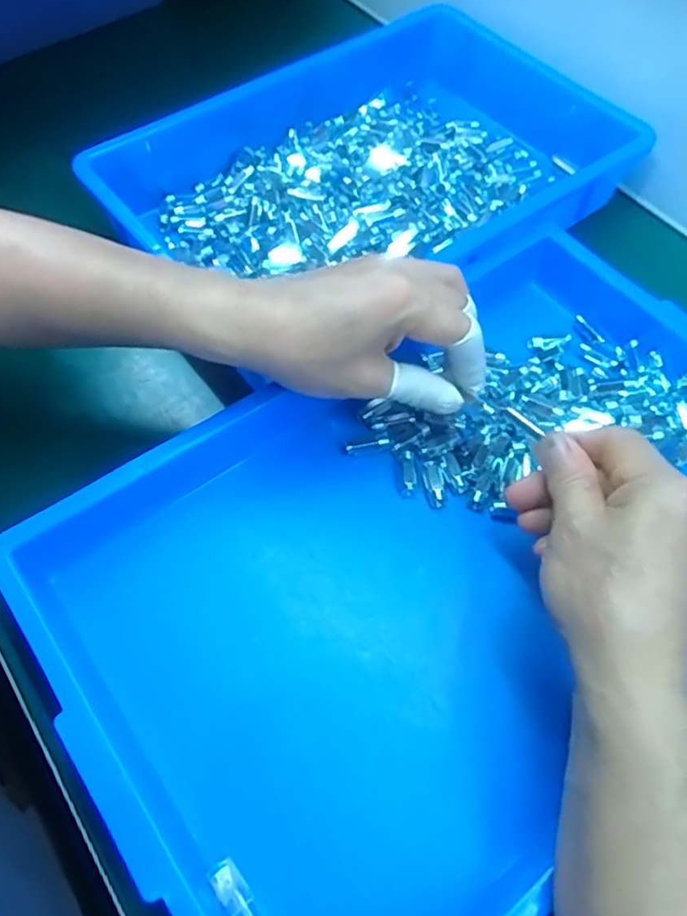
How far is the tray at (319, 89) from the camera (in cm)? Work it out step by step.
Edge pixels: (76, 173), (654, 137)
Physical size: about 44.4 cm
Size in pixels = sqrt((654 - 76)^2 + (173 - 137)^2) = 579 px
Focal length: about 650 px
Distance = focal length * physical size / size in pixels = 650 * 44.4 / 579 = 49.8 cm
